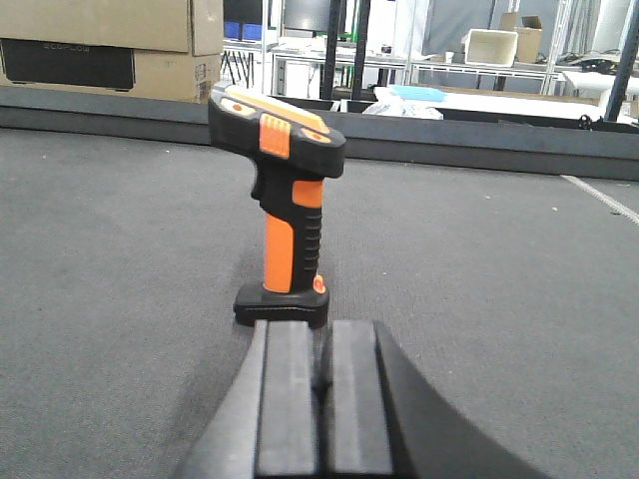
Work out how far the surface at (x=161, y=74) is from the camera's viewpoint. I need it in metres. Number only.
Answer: 0.956
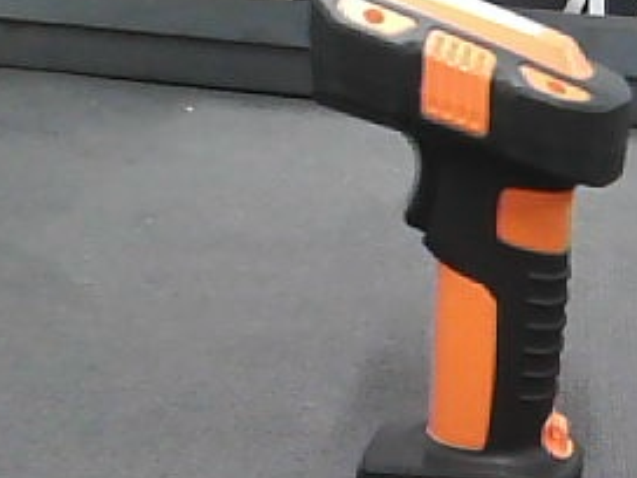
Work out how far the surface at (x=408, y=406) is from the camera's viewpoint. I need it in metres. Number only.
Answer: 0.493
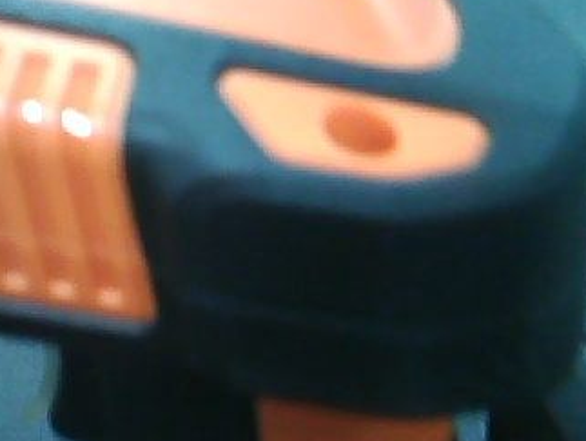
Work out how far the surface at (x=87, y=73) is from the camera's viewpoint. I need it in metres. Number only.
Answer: 0.077
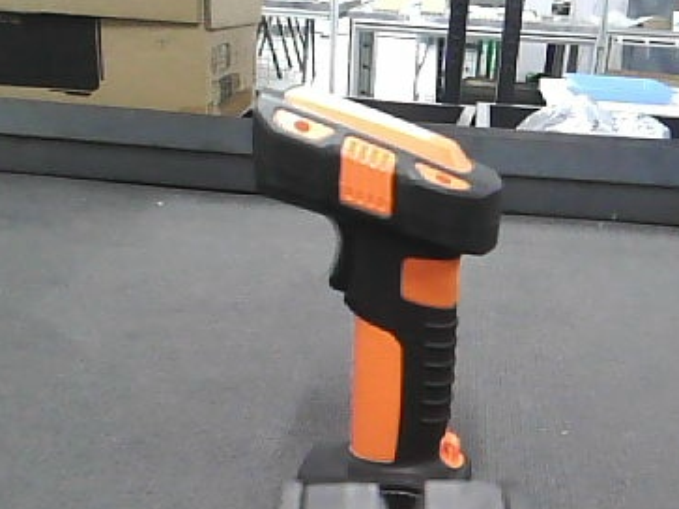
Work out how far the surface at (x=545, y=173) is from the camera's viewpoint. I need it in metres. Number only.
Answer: 0.935
